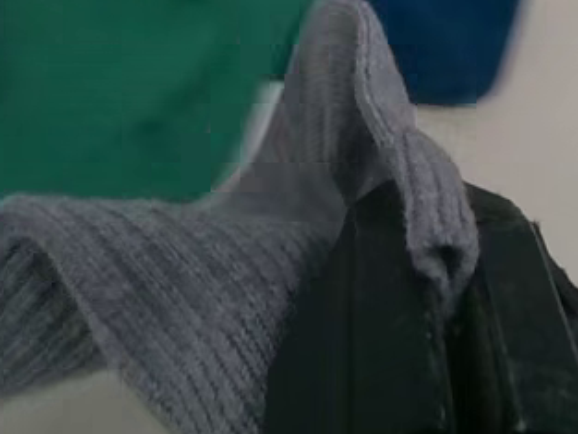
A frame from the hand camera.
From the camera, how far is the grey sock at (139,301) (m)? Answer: 0.074 metres
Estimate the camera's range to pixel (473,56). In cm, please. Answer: 23.7 centimetres
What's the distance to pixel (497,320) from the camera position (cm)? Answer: 6.3 centimetres
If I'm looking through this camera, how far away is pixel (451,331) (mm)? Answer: 68 millimetres
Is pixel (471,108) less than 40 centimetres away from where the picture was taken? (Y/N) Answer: Y
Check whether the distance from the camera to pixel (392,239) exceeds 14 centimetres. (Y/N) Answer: N
